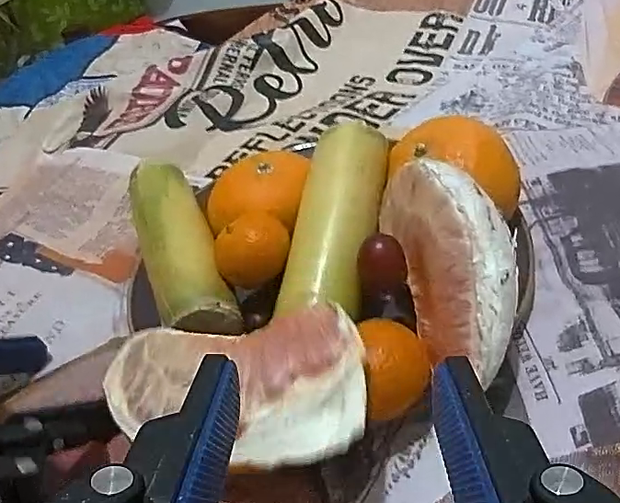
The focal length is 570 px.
> Which is farther out, the spot at pixel column 130, row 77 or the spot at pixel column 495, row 113?
A. the spot at pixel column 495, row 113 B. the spot at pixel column 130, row 77
B. the spot at pixel column 130, row 77
> Please tell me the depth of the spot at pixel column 492, row 438 as seen from the camera.
A. 17.9 centimeters B. 9.0 centimeters
B. 9.0 centimeters
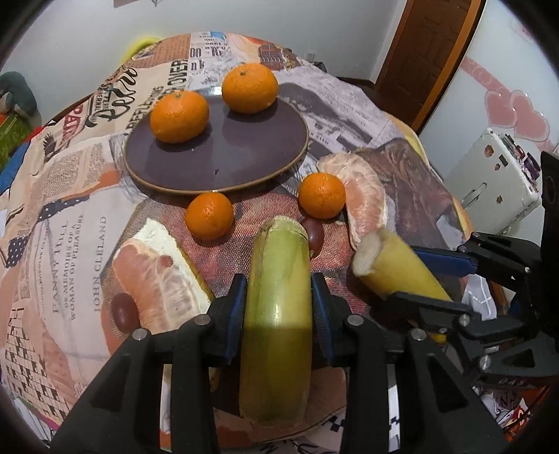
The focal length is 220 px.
> Which is farther out, the spot at pixel column 233, row 386 or the spot at pixel column 195, row 118?
A. the spot at pixel column 195, row 118 B. the spot at pixel column 233, row 386
A. the spot at pixel column 195, row 118
> Please tell me the depth of the spot at pixel column 136, row 124 as seen from the camera.
A. 18.6 centimeters B. 38.5 centimeters
A. 18.6 centimeters
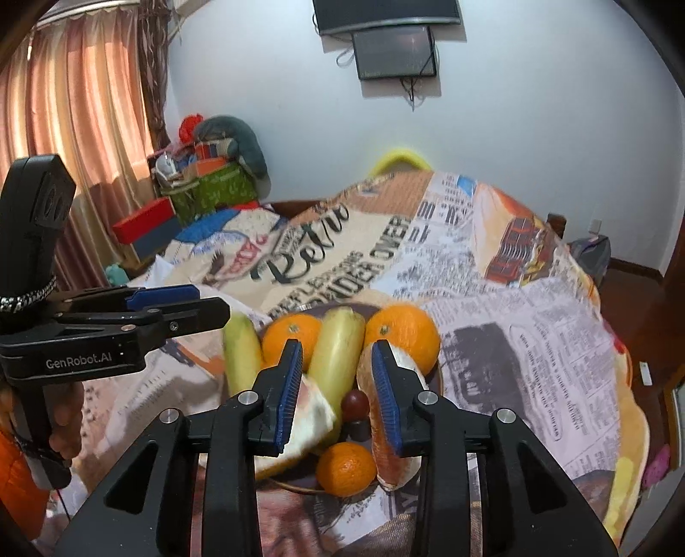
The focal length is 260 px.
> Which is farther out, the spot at pixel column 134, row 277 or the spot at pixel column 143, row 111?
A. the spot at pixel column 134, row 277 B. the spot at pixel column 143, row 111
B. the spot at pixel column 143, row 111
> Please tell me the depth of the spot at pixel column 235, row 213 as seen from the camera.
A. 158.1 centimeters B. 105.7 centimeters
B. 105.7 centimeters
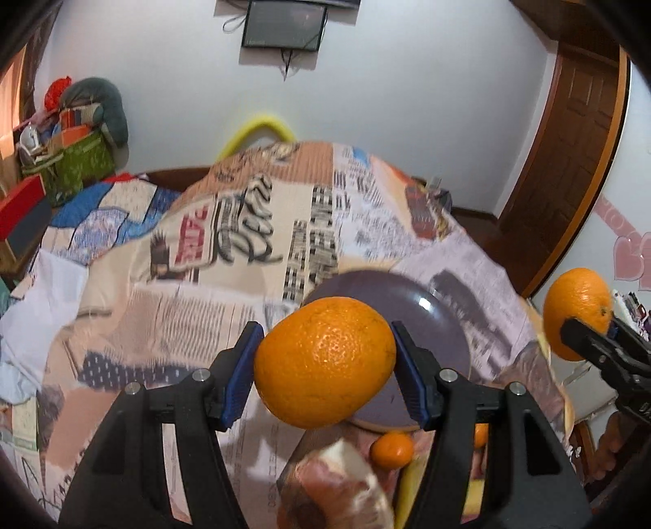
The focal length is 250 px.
> Which is farther out, the spot at pixel column 311, row 356 or the spot at pixel column 259, row 293?
A. the spot at pixel column 311, row 356 B. the spot at pixel column 259, row 293
B. the spot at pixel column 259, row 293
> Please tell me the depth of the spot at pixel column 379, row 235 as seen from the camera.
A. 79.3 centimeters B. 43.3 centimeters C. 12.9 centimeters D. 23.6 centimeters
B. 43.3 centimeters
